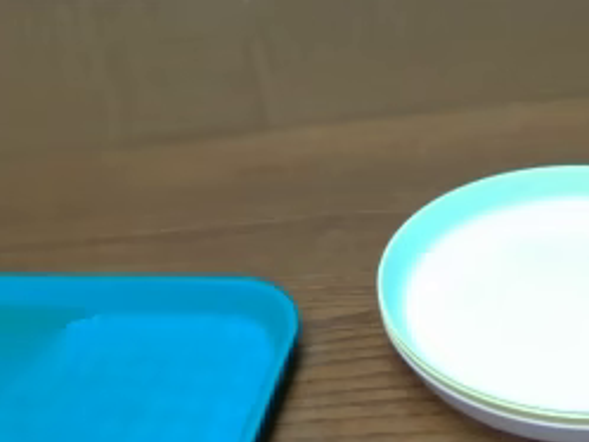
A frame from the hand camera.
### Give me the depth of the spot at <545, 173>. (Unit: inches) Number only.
17.0

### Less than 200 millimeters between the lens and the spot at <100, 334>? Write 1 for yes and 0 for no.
0

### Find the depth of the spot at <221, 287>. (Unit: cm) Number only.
42.8

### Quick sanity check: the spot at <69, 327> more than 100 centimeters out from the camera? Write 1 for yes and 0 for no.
0

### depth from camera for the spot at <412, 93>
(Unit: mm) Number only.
614

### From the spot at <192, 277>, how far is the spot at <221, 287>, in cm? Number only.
4.9

